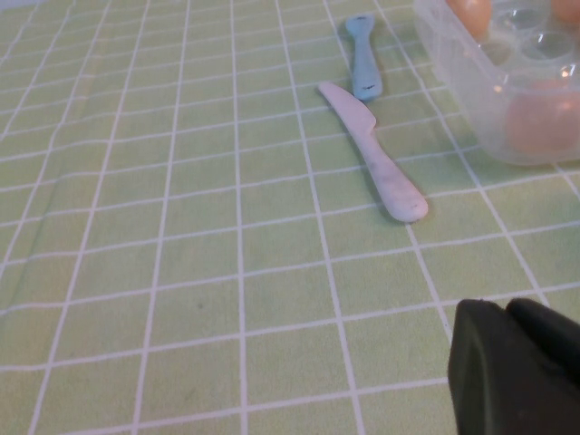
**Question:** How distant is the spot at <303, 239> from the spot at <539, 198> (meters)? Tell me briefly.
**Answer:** Measured in 3D, the distance from the spot at <539, 198> to the spot at <303, 239> is 0.128 meters.

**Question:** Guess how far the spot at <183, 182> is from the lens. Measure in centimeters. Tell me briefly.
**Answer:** The spot at <183, 182> has a depth from the camera of 35.0 centimeters.

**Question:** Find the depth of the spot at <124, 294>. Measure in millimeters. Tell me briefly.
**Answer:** The camera sees the spot at <124, 294> at a depth of 287 millimeters.

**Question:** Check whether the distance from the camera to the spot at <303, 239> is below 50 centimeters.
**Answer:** Yes

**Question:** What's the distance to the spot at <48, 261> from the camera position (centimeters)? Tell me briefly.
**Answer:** From the lens, the spot at <48, 261> is about 31.3 centimeters away.

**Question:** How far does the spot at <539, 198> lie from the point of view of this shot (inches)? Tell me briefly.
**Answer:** The camera sees the spot at <539, 198> at a depth of 11.7 inches.

